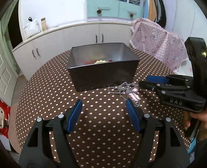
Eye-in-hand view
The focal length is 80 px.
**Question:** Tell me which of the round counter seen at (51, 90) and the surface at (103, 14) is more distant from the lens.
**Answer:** The surface at (103, 14)

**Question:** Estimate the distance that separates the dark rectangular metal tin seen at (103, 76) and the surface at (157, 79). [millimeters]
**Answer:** 125mm

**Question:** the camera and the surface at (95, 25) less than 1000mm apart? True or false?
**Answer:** True

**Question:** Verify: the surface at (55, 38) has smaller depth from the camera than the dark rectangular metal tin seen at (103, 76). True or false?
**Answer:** False

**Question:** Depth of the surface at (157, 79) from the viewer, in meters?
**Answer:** 0.155m

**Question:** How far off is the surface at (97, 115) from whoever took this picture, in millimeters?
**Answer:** 136mm

